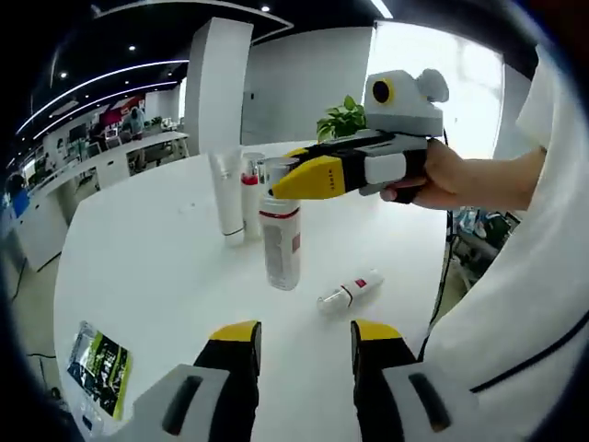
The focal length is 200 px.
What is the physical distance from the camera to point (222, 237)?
0.38 meters

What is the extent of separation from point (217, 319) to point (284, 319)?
0.10m

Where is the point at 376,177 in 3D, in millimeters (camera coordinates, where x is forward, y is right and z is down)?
(126, 52, -39)

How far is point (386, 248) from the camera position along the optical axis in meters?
0.41

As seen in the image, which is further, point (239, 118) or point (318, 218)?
point (239, 118)

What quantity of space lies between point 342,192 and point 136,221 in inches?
20.80

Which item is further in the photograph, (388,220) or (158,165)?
(158,165)

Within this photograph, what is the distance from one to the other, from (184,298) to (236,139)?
9.499ft

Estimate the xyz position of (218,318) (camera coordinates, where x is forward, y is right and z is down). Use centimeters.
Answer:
(23.4, -11.7, 11.7)

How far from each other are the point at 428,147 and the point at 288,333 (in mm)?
265

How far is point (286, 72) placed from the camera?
226.7 cm

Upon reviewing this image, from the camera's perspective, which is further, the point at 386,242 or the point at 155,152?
the point at 155,152

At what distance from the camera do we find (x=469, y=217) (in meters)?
1.03

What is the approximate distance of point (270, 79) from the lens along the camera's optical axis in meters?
2.46

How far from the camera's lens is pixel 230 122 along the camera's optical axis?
233.7 cm

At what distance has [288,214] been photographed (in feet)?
0.48

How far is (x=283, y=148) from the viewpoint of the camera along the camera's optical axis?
111.9 cm

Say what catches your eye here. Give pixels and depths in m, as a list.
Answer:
- potted green plant (343, 120): 0.867 m
- red label (360, 283): 0.281 m
- table (156, 276): 0.263 m
- red collar (249, 178): 0.312 m
